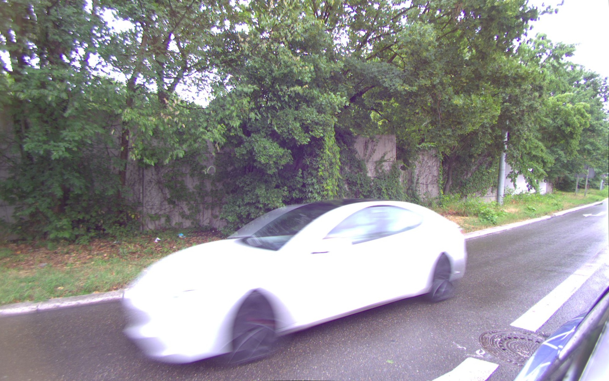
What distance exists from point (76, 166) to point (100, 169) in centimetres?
97

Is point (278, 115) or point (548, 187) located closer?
point (278, 115)

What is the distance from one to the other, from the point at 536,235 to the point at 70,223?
43.3 feet

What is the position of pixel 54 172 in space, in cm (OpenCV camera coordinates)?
(-471, -26, 602)

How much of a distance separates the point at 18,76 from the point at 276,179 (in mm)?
4949

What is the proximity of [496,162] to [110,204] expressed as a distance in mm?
20164

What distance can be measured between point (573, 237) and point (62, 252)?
13279mm

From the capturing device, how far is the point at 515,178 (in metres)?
22.1

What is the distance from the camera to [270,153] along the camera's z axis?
6728mm

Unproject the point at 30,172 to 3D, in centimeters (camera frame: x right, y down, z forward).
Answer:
(-536, -26, 624)

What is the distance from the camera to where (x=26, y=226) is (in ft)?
25.1

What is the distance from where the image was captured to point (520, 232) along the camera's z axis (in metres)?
10.7

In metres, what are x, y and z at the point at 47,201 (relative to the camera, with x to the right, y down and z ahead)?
(-5.48, 0.31, 6.81)

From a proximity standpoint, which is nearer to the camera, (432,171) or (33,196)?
(33,196)

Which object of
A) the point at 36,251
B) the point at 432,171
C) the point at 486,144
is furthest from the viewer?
the point at 486,144

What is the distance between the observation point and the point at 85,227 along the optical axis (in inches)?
292

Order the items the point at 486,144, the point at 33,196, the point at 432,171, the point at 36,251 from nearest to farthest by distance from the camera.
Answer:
the point at 36,251
the point at 33,196
the point at 432,171
the point at 486,144

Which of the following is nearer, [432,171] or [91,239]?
[91,239]

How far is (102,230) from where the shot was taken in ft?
26.9

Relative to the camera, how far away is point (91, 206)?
7.55 metres

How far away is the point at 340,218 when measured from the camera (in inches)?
146

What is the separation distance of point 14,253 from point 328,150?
6842 mm

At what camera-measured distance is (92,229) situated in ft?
25.6
